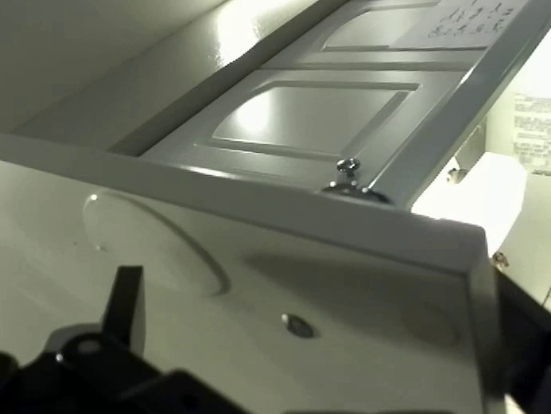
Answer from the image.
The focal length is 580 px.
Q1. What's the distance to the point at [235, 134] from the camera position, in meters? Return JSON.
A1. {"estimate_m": 0.997}

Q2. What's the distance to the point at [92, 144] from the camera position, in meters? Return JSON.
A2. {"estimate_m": 1.008}

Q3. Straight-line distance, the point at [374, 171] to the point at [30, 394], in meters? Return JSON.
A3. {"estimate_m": 0.722}

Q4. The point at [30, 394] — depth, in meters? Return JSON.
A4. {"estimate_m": 0.104}

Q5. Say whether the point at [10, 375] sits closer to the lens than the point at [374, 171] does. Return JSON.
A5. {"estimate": true}

